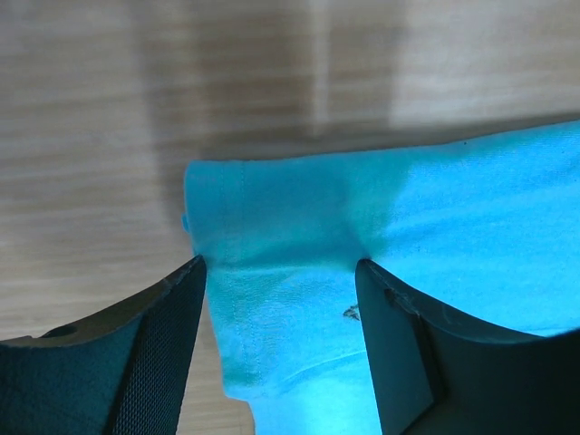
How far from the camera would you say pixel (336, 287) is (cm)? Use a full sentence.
The depth of pixel (336, 287) is 15.7 cm.
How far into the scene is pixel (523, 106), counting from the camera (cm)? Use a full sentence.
The photo places pixel (523, 106) at a depth of 11.8 cm.
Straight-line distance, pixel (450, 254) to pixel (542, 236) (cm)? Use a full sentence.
The straight-line distance between pixel (450, 254) and pixel (542, 236) is 3.8 cm.
